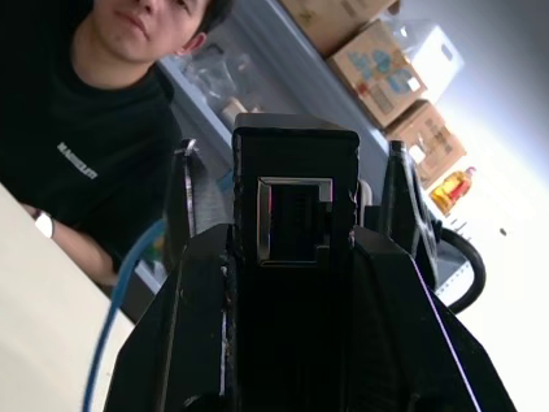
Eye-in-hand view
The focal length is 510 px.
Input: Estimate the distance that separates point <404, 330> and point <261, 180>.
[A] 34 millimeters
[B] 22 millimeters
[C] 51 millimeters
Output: [A] 34 millimeters
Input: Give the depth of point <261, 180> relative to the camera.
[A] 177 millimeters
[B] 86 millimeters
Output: [B] 86 millimeters
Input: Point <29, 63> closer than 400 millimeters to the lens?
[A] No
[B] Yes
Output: [A] No
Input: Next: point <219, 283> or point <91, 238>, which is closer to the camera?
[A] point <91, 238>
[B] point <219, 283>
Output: [B] point <219, 283>
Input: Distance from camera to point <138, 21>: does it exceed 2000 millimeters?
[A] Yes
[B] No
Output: [B] No
